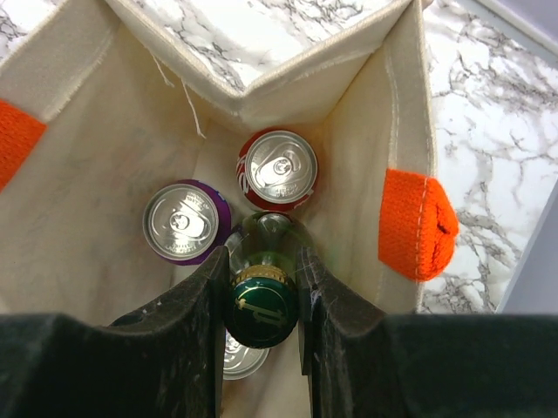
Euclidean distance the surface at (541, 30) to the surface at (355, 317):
52.3cm
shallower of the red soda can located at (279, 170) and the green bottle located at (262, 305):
the green bottle
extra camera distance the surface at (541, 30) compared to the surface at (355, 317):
34.7cm
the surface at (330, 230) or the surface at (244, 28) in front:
the surface at (330, 230)
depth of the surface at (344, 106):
20.1cm
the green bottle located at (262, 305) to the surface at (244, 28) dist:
35.9cm
